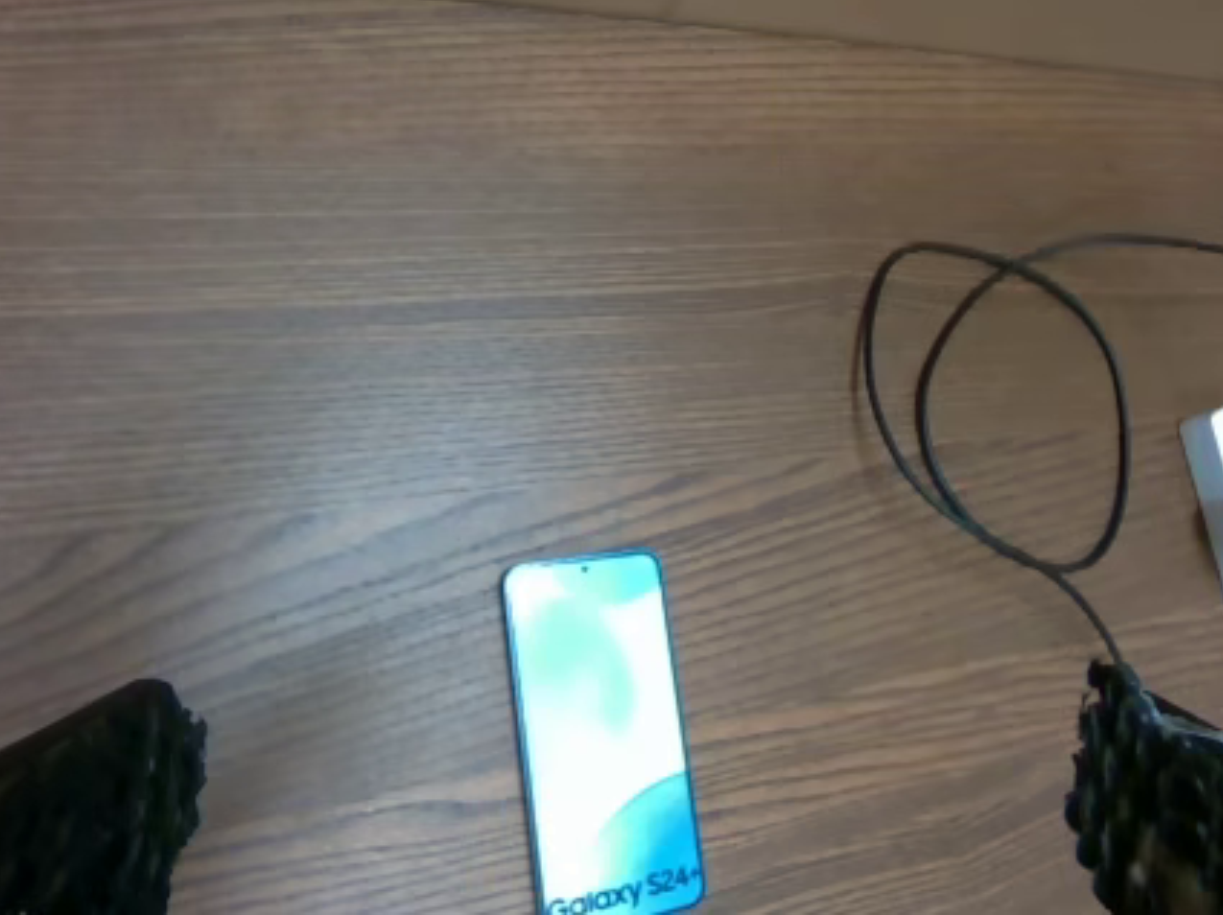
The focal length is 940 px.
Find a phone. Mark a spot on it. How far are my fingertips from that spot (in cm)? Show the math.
Where the fingertips would meet: at (637, 729), depth ≈ 9.5 cm
Phone: at (617, 841), depth ≈ 40.7 cm
Ahead = object depth - fingertip depth = 40.7 - 9.5 = 31.2 cm
Right of the fingertips ≈ -1.2 cm
Down from the fingertips ≈ 16.0 cm
Straight-line distance = √(ahead² + right² + down²) = √(31.2² + (-1.2)² + 16.0²) = 35.1 cm
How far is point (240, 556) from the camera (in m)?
0.384
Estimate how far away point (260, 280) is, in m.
0.413
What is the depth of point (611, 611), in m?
0.430
